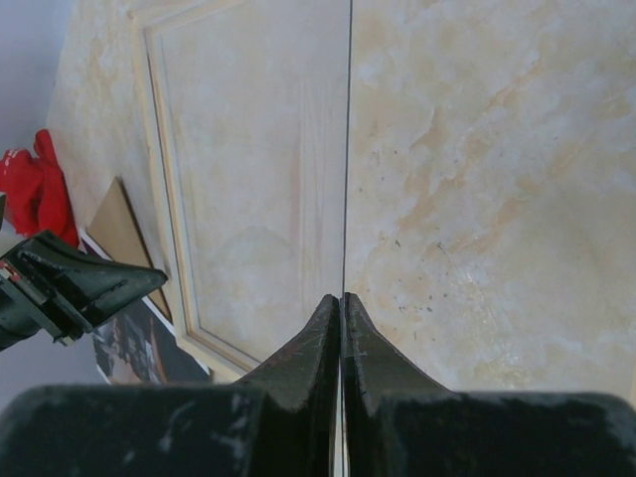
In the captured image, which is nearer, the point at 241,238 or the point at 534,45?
the point at 534,45

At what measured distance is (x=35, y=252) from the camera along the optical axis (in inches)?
15.87

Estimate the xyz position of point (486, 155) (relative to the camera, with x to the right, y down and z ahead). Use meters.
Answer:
(0.081, -0.040, 0.201)

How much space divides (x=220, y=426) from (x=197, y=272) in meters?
0.442

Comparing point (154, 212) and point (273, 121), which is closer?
point (273, 121)

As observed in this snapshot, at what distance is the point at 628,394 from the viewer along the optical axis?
0.174 metres

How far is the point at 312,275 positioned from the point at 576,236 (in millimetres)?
184

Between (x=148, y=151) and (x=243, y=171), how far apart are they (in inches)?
7.05

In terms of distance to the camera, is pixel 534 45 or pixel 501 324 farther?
pixel 501 324

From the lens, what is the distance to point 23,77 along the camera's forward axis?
2.253 ft

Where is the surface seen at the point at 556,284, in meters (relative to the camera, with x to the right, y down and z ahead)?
(0.109, 0.021, 0.188)

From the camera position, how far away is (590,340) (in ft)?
0.595

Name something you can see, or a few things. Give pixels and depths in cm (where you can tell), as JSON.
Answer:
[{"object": "thin clear sheet", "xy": [346, 149]}, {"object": "brown board", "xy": [120, 223], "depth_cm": 58.0}]

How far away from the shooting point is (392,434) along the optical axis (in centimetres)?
3.2

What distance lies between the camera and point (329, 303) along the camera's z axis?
0.434ft

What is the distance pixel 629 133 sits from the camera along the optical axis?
15.6cm

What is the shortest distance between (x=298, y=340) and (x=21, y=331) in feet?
1.388

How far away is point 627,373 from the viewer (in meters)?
0.172
